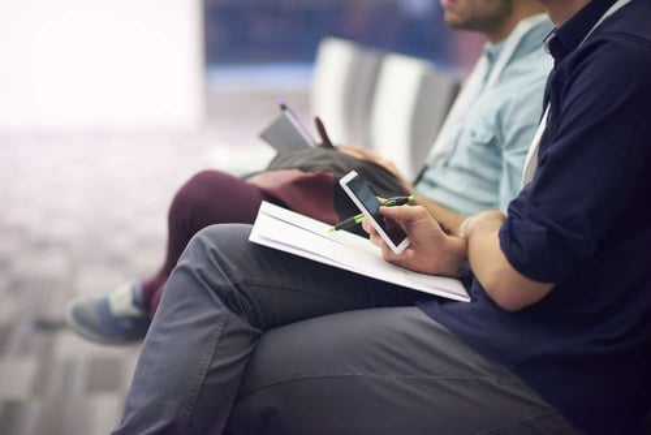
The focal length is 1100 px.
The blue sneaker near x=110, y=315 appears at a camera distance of 2.2 m.
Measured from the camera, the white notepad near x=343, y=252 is 1.6 m away.
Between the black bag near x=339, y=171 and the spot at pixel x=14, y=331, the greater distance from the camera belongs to the spot at pixel x=14, y=331.
